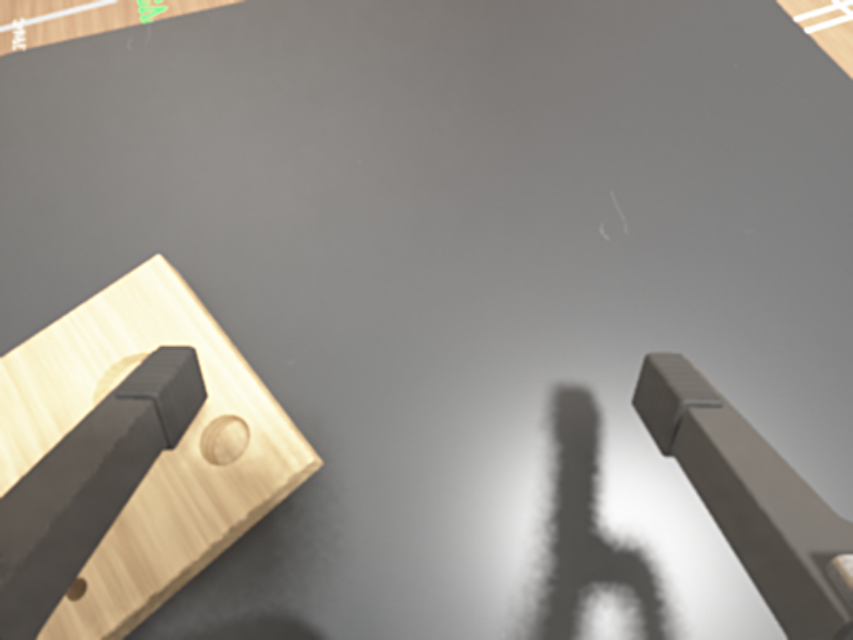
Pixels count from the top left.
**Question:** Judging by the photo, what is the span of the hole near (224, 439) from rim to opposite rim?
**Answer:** 13 millimetres.

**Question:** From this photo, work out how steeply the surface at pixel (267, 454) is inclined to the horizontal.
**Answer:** 0 deg.

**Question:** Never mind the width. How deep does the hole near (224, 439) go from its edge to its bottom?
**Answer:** 9 millimetres.

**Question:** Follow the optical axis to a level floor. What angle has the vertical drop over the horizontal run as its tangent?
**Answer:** 66 deg.

